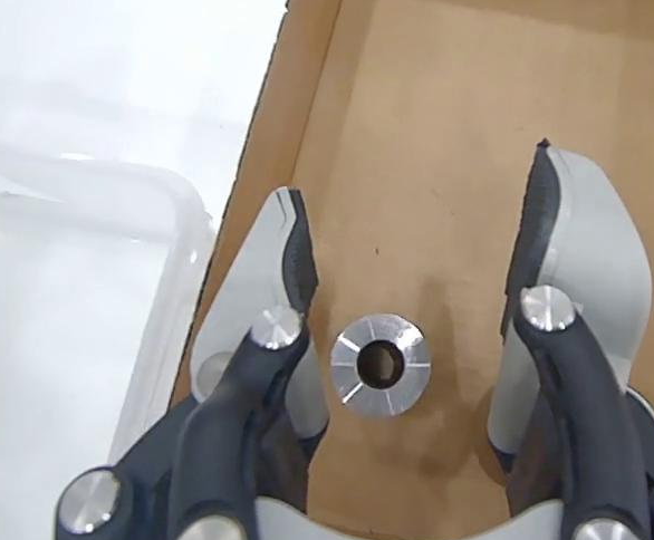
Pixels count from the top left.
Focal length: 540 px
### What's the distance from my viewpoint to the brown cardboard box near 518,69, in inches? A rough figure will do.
10 inches

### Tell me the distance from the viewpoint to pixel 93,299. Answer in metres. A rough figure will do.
0.29 metres

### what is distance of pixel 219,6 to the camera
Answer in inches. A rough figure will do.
12 inches

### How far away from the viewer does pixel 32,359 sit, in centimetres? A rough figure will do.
29 centimetres

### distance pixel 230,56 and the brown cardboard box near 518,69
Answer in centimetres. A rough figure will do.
16 centimetres

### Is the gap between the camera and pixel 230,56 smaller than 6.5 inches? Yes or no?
No

